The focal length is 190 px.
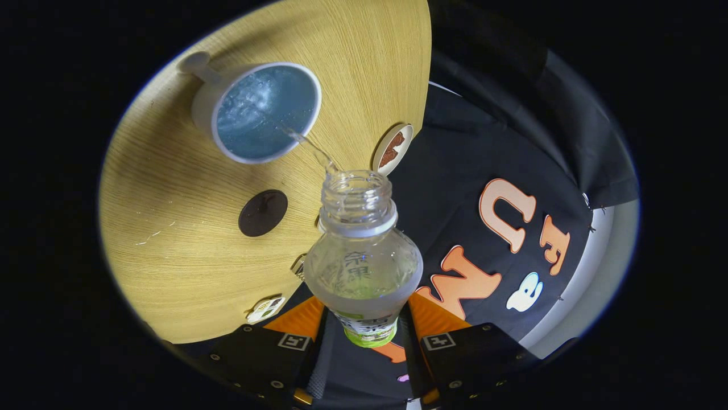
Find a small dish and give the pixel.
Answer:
[392,149]

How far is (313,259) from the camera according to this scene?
3.48 inches

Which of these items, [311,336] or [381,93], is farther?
[381,93]

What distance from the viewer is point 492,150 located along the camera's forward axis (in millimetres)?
702

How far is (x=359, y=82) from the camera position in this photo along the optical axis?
0.676ft

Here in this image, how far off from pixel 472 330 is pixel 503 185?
820mm

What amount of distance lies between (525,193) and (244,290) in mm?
1100

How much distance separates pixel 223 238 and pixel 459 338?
28.3 centimetres

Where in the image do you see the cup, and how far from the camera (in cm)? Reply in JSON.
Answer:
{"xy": [256, 111], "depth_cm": 11.4}

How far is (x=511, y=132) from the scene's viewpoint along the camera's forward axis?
0.713 m

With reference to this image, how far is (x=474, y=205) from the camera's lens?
65.2cm

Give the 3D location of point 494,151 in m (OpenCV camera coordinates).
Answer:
(0.594, -0.334, 0.700)

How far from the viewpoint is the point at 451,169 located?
0.699 meters

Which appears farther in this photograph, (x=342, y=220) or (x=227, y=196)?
(x=227, y=196)

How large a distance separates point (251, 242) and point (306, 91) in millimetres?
278

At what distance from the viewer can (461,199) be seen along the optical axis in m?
0.664

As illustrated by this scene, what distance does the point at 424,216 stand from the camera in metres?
0.664

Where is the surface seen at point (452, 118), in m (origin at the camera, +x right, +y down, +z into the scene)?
(0.413, -0.537, 0.757)

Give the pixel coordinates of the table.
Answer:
(171,228)

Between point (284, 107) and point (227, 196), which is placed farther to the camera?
point (227, 196)
